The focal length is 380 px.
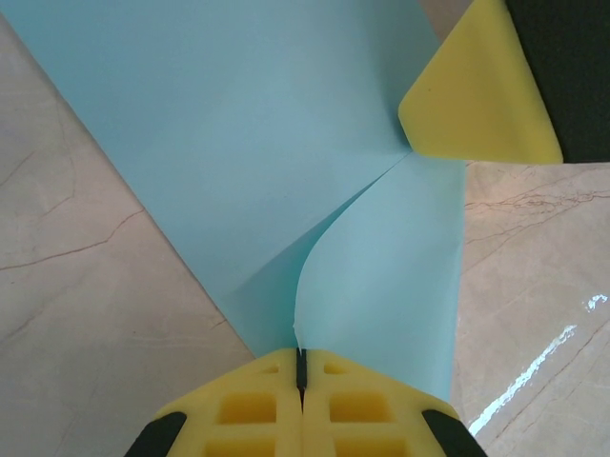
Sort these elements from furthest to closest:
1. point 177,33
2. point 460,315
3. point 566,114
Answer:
point 460,315, point 177,33, point 566,114

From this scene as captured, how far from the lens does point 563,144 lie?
0.066 m

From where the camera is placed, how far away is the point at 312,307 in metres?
0.096

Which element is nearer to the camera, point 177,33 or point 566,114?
point 566,114

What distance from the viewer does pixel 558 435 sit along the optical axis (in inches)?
4.75

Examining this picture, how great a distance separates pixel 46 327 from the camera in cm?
7.9

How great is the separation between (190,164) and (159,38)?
0.030 metres

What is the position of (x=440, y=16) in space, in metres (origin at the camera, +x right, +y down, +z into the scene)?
(0.042, -0.064, 0.111)

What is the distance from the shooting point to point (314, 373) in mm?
76

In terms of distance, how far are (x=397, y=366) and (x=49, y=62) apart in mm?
112

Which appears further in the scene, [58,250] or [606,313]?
[606,313]

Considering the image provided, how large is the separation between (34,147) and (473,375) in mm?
129

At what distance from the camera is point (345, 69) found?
3.97 inches

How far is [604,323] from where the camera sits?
12.8 cm

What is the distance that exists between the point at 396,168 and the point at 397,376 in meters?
0.057

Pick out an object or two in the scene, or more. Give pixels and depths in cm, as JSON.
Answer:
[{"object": "paper", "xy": [238, 152], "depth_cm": 9.2}]

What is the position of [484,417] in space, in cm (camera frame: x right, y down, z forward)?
(5.6, 5.7, 11.2)

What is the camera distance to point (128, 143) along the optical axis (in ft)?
0.279
